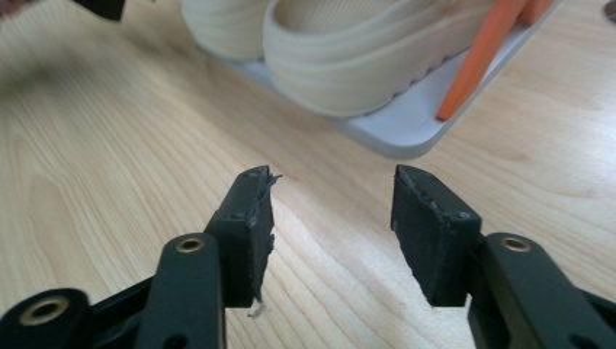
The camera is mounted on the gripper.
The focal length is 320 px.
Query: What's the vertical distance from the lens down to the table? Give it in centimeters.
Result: The camera is at 15.7 cm.
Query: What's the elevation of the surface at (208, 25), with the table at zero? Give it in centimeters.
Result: Its height is 4.6 cm.
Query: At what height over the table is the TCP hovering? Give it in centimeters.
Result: The drop is 6.0 cm.
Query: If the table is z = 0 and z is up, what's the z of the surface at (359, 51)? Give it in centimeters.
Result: It's 5.5 cm up.
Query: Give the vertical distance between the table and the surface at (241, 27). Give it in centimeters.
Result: Its height is 4.0 cm.
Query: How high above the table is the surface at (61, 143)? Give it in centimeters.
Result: It's 0.0 cm up.
